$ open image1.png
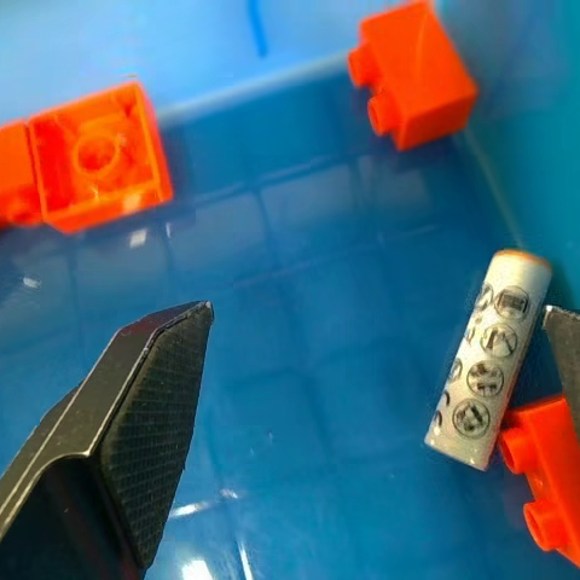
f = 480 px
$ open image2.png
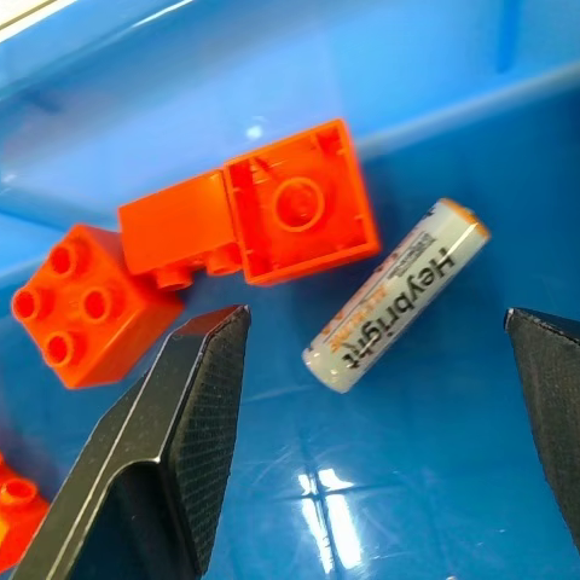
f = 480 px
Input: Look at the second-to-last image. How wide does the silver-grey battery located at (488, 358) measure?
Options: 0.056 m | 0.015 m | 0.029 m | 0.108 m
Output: 0.015 m
